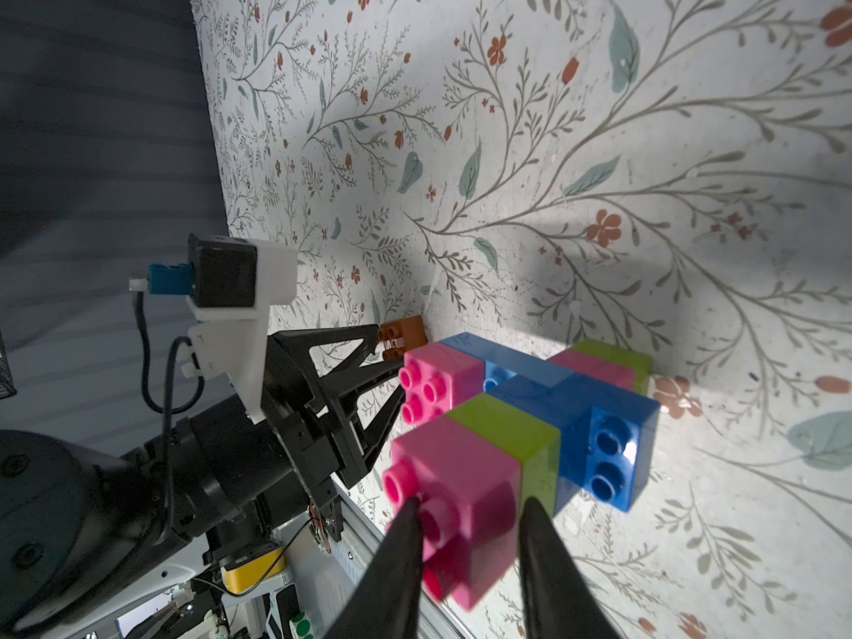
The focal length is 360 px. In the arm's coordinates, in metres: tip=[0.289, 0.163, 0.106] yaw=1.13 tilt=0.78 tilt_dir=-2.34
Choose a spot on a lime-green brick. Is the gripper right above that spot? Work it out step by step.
Lime-green brick: at (522, 435)
Going straight down, the gripper lands at: (479, 516)
Error right in the image: about 0.001 m
Error up in the image: about 0.015 m
Image right, in the arm's axes = (cos(yaw), sin(yaw)) = (cos(1.13), sin(1.13)) = (0.427, 0.904)
Image up, in the arm's axes = (-sin(yaw), cos(yaw)) = (-0.904, 0.427)
Move = error right * image right + error up * image up = 0.001 * (0.427, 0.904) + 0.015 * (-0.904, 0.427) = (-0.013, 0.007) m
Target = tip + move = (0.289, 0.163) + (-0.013, 0.007) = (0.276, 0.170) m
Length of the move = sqrt((-0.013)^2 + 0.007^2) = 0.015 m
Lined up (within 0.02 m)? 0.015 < 0.02, so yes
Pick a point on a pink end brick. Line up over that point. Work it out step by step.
Pink end brick: at (447, 469)
Going straight down, the gripper lands at: (479, 516)
Error right in the image: about -0.005 m
Error up in the image: about 0.014 m
Image right, in the arm's axes = (cos(yaw), sin(yaw)) = (cos(1.13), sin(1.13)) = (0.427, 0.904)
Image up, in the arm's axes = (-sin(yaw), cos(yaw)) = (-0.904, 0.427)
Move = error right * image right + error up * image up = -0.005 * (0.427, 0.904) + 0.014 * (-0.904, 0.427) = (-0.015, 0.001) m
Target = tip + move = (0.289, 0.163) + (-0.015, 0.001) = (0.274, 0.164) m
Length of the move = sqrt((-0.015)^2 + 0.001^2) = 0.015 m
Already lined up (within 0.02 m)? 0.015 < 0.02, so yes
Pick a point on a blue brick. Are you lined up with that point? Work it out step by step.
Blue brick: at (508, 362)
Going straight down, the gripper lands at: (479, 516)
Error right in the image: about -0.033 m, after correcting for the viewing angle (in raw pixels, the point is right of the landing spot)
Error up in the image: about 0.018 m
Image right, in the arm's axes = (cos(yaw), sin(yaw)) = (cos(1.13), sin(1.13)) = (0.427, 0.904)
Image up, in the arm's axes = (-sin(yaw), cos(yaw)) = (-0.904, 0.427)
Move = error right * image right + error up * image up = -0.033 * (0.427, 0.904) + 0.018 * (-0.904, 0.427) = (-0.030, -0.022) m
Target = tip + move = (0.289, 0.163) + (-0.030, -0.022) = (0.259, 0.141) m
Length of the move = sqrt((-0.030)^2 + (-0.022)^2) = 0.037 m
Lined up (within 0.02 m)? 0.037 >= 0.02, so no
